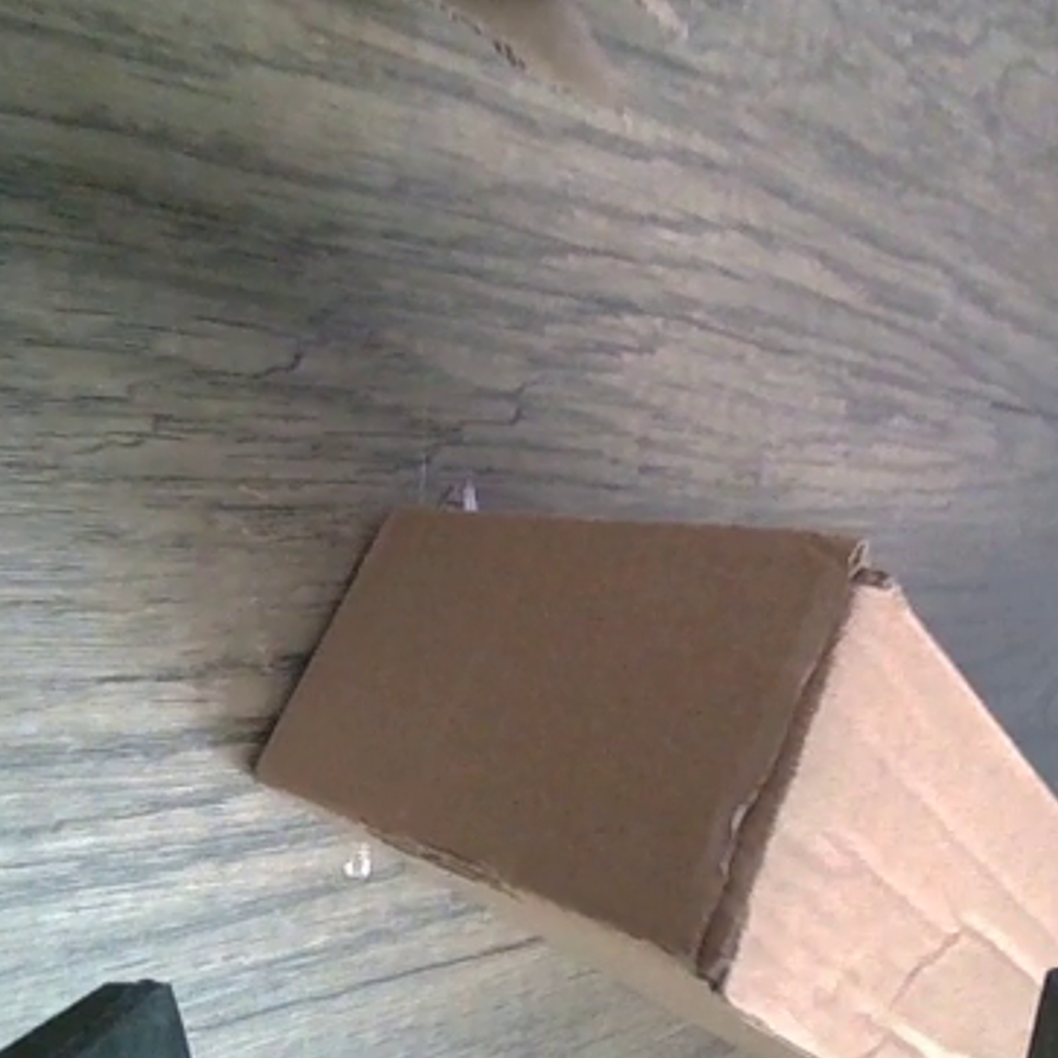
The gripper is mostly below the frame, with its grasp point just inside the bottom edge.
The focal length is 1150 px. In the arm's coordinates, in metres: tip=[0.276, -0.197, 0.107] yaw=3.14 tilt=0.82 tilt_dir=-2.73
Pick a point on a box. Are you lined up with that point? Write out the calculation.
Box: at (692, 747)
Where the gripper would land if lowered straight down: (132, 803)
Offset right in the picture: about 0.030 m
Offset up in the picture: about 0.017 m
Picture right, in the arm's axes = (cos(yaw), sin(yaw)) = (cos(3.14), sin(3.14)) = (-1.000, 0.002)
Picture up, in the arm's axes = (-sin(yaw), cos(yaw)) = (-0.002, -1.000)
Move = offset right * picture right + offset up * picture up = 0.030 * (-1.000, 0.002) + 0.017 * (-0.002, -1.000) = (-0.030, -0.017) m
Goal = tip + move = (0.276, -0.197) + (-0.030, -0.017) = (0.246, -0.214) m
Length of the move = sqrt((-0.030)^2 + (-0.017)^2) = 0.034 m
Lined up (within 0.02 m)? 0.034 >= 0.02, so no
